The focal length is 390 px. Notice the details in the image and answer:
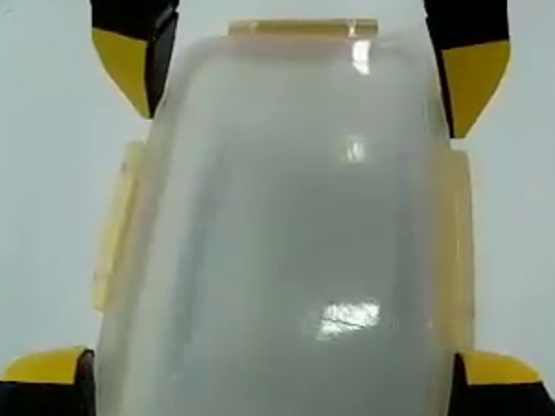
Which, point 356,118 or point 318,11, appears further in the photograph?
point 318,11

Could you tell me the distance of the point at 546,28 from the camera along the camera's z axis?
0.21m

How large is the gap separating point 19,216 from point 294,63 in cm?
20.3

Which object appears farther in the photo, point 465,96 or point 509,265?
point 509,265

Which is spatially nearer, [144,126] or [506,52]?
[506,52]

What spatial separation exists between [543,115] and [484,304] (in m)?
0.12

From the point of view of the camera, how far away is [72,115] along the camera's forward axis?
246 millimetres

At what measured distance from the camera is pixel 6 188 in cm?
23.4

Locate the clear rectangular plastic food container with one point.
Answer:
(290, 260)

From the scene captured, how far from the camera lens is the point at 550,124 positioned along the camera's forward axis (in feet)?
0.60

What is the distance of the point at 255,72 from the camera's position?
0.18 m

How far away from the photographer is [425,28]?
8.81 inches

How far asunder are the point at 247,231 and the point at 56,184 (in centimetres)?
15.5

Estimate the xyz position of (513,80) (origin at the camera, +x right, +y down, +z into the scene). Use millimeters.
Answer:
(145, -76, 199)

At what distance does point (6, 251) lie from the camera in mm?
215

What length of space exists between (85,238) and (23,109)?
146 mm

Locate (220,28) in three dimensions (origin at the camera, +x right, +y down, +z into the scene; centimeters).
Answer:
(-4.1, -12.4, 25.1)

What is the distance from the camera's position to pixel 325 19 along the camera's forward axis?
23.7cm
